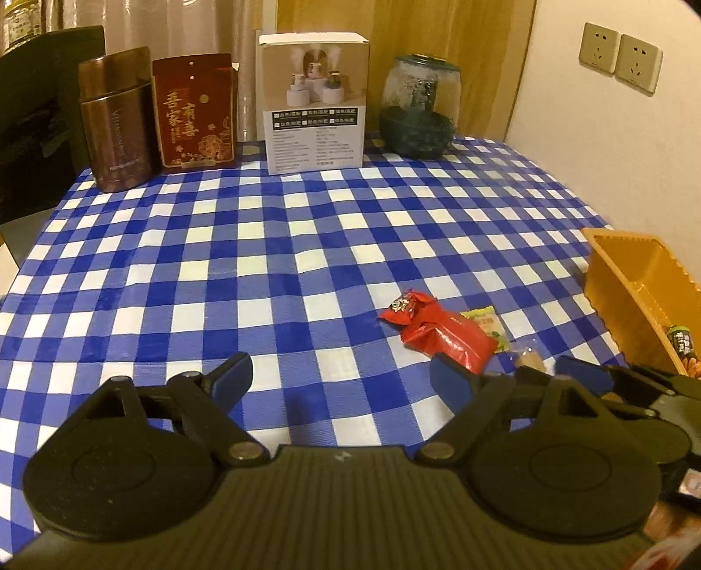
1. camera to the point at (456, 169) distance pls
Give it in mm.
481
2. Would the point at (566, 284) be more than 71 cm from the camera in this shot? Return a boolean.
False
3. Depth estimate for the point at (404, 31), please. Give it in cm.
43.4
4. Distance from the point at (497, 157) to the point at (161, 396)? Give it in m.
0.650
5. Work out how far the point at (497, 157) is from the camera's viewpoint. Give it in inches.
21.8
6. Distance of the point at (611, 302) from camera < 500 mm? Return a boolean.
True
